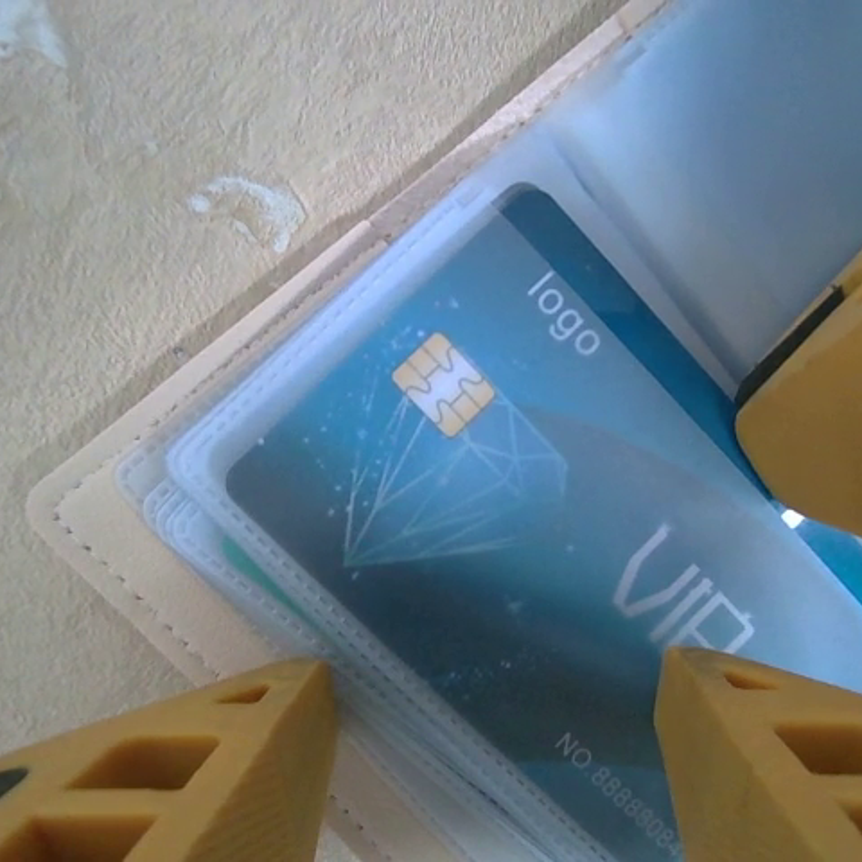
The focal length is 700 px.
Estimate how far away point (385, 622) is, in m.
0.095
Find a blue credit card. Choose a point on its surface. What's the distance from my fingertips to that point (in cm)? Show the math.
Where the fingertips would meet: pixel (490, 681), depth ~ 9.4 cm
Blue credit card: pixel (518, 485), depth ~ 9.5 cm
Forward = object depth - fingertip depth = 9.5 - 9.4 = 0.1 cm
Right of the fingertips ~ 0.4 cm
Down from the fingertips ~ -2.6 cm
Straight-line distance = sqrt(forward**2 + right**2 + down**2) = sqrt(0.1**2 + 0.4**2 + (-2.6)**2) = 2.6 cm
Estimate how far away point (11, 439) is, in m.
0.095
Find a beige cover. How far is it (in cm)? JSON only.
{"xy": [79, 510], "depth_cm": 9.6}
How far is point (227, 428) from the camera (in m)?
0.094
